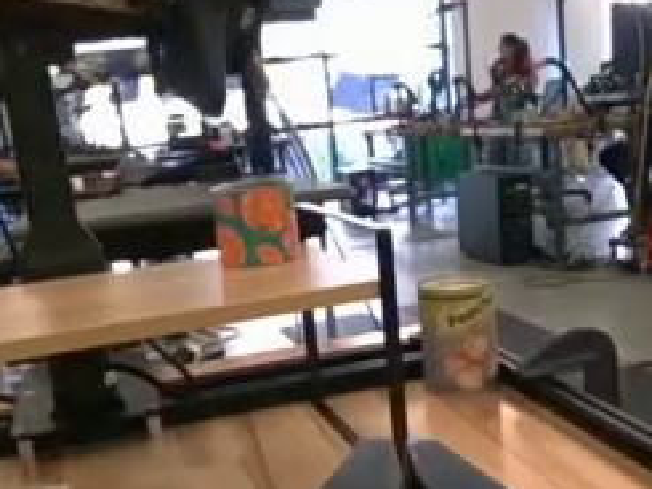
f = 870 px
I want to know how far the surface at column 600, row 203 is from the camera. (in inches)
~205.0 inches
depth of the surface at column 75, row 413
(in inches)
~28.8 inches
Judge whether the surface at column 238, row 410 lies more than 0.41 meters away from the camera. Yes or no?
Yes
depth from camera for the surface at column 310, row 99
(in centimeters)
~519.6 centimeters
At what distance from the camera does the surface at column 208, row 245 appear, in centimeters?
~117.4 centimeters
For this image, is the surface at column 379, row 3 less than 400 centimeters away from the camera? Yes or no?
No
